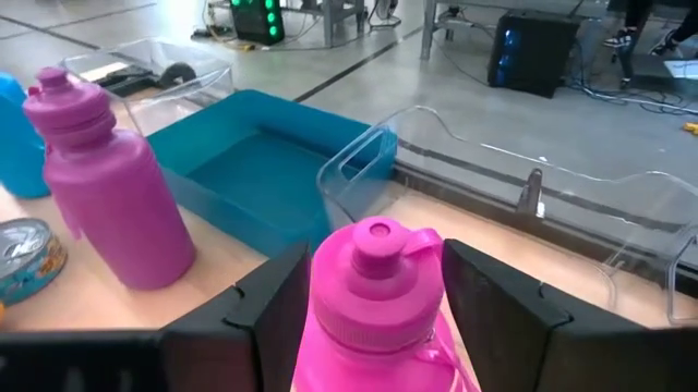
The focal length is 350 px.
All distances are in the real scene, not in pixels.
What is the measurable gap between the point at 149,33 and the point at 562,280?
172.66 inches

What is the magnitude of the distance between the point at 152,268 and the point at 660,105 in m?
3.200

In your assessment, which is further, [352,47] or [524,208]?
[352,47]

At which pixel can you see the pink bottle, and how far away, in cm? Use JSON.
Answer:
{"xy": [375, 299], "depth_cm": 11.3}

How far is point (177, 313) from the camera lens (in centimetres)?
31.1

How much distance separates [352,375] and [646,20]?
3602mm

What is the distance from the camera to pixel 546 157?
1.987 meters

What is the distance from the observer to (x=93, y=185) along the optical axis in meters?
0.251

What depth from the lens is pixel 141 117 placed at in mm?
424

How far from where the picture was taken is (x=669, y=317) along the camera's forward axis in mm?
295

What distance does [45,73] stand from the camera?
0.750 ft

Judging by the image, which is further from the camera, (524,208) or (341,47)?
(341,47)

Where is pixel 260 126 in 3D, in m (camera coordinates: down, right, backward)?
(-0.101, -0.131, -0.533)

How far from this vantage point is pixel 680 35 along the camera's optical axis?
2682mm

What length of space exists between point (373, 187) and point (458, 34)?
347.1 cm

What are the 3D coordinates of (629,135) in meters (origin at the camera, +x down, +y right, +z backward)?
(-0.355, 1.732, -2.149)

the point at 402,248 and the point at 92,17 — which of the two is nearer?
the point at 402,248

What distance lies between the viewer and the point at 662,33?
8.994 feet
